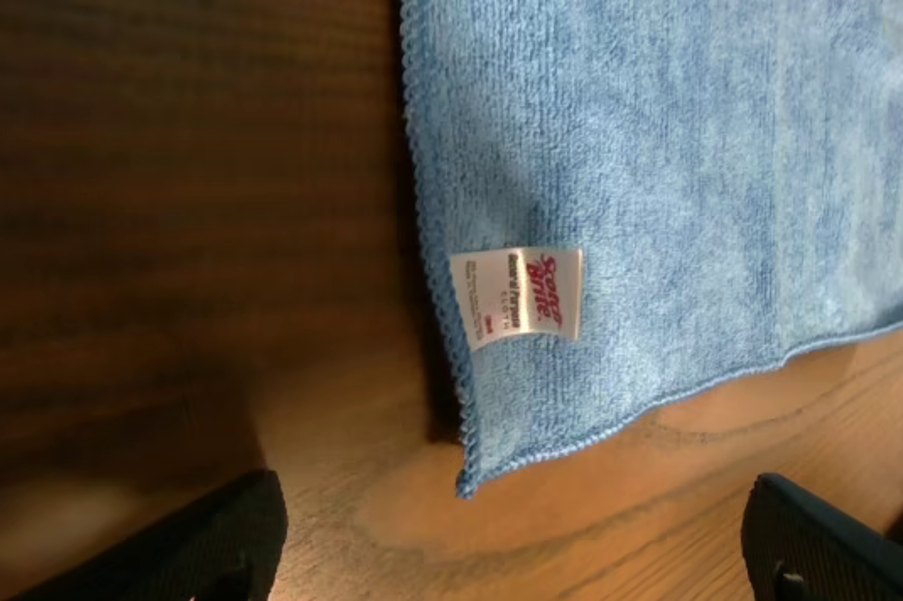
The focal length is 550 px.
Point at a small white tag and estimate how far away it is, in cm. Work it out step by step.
Location: (517, 284)
Endpoints: (515, 249), (523, 333)
Size in the image = √((523 - 515)² + (333 - 249)²) = 84 px
Actual size ≈ 2.0 cm
Depth = focal length · actual size / size in the image = 550 · 2.0 / 84 = 13.1 cm
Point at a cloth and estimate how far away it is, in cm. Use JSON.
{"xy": [686, 137], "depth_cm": 16.3}
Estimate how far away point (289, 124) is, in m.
0.098
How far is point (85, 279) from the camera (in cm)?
8.3
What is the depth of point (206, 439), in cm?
9.5
